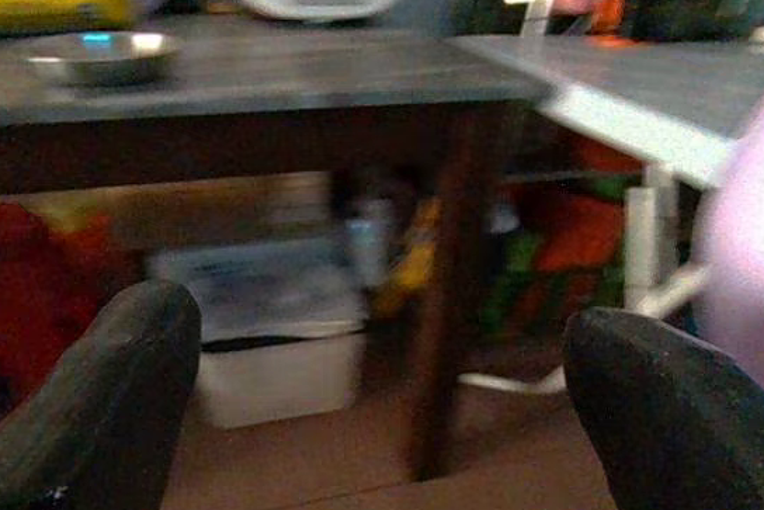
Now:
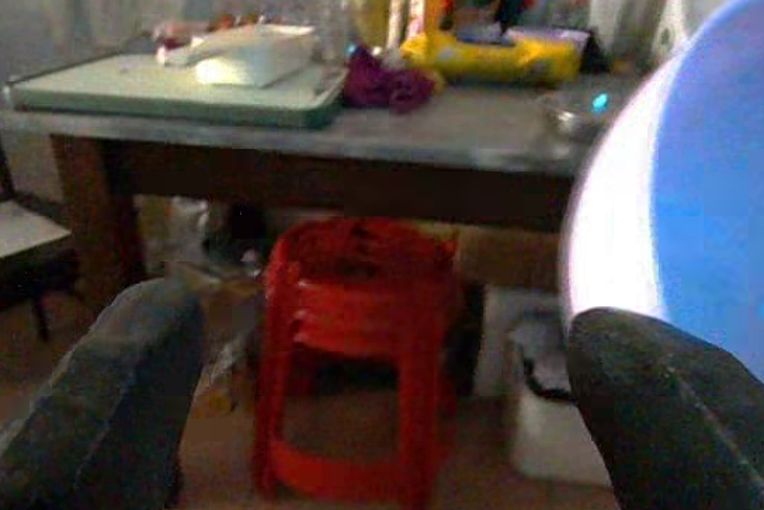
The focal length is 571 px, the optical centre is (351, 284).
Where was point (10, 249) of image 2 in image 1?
out of view
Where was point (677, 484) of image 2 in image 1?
on the gripper
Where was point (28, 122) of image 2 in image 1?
out of view
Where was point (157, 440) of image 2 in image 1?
on the gripper
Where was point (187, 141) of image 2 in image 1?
out of view
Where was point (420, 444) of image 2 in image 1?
hidden
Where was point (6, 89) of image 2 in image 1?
out of view
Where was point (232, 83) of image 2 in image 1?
out of view
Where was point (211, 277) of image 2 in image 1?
out of view
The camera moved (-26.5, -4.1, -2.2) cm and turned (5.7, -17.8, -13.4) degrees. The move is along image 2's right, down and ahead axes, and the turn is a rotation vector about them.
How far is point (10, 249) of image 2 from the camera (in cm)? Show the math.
Same point in image 1: out of view, so can't triangulate
Depth by eye ~ 101.5 cm
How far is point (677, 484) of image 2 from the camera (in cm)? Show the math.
Same point in image 1: it moves with the camera, so can't triangulate
Depth by eye ~ 7.0 cm
